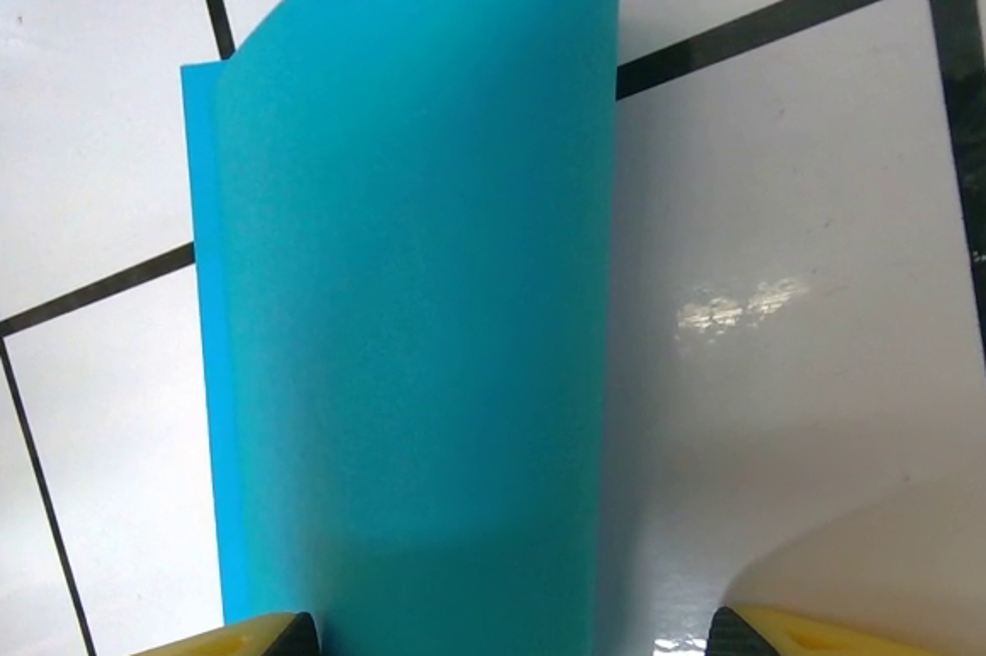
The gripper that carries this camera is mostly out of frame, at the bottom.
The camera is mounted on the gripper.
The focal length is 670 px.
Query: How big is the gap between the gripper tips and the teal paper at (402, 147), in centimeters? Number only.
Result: 6.6
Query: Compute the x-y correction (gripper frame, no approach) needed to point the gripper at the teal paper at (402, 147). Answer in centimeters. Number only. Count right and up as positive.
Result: [-1.3, 6.4]
